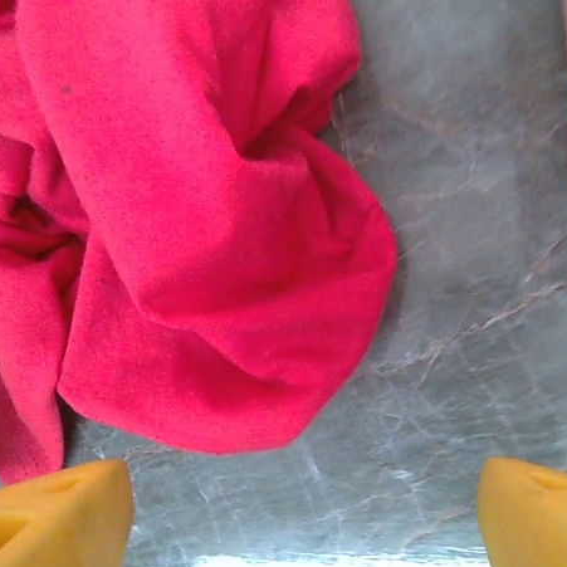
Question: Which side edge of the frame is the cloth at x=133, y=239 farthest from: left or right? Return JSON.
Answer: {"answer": "right"}

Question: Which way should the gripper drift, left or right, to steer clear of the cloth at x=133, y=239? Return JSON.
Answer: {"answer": "right"}

